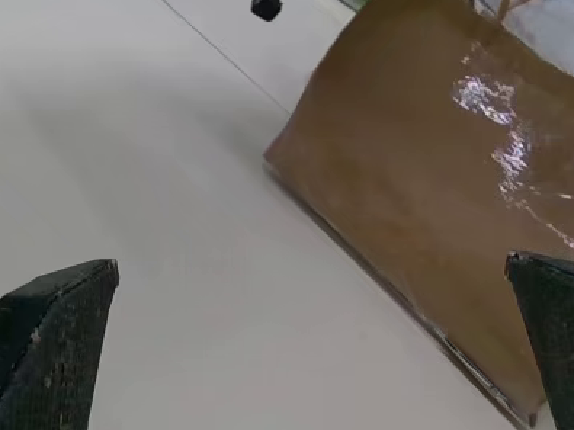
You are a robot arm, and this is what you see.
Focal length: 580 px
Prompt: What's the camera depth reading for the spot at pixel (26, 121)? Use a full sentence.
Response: The spot at pixel (26, 121) lies at roughly 30.6 cm from the camera.

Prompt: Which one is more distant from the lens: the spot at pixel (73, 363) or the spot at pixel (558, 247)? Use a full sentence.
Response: Comparing how far the spot at pixel (73, 363) and the spot at pixel (558, 247) are from the camera, the farther is the spot at pixel (558, 247).

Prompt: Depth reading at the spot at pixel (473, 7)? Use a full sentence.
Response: Measured from the camera, the spot at pixel (473, 7) is 28.3 cm away.

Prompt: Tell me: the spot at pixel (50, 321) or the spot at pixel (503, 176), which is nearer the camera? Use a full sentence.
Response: Measured from the camera, the closer of the spot at pixel (50, 321) and the spot at pixel (503, 176) is the spot at pixel (50, 321).

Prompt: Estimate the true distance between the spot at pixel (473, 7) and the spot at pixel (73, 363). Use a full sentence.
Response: Measured point to point, the spot at pixel (473, 7) and the spot at pixel (73, 363) are 26.5 cm apart.

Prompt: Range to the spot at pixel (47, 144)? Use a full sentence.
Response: The depth at the spot at pixel (47, 144) is 29.9 cm.

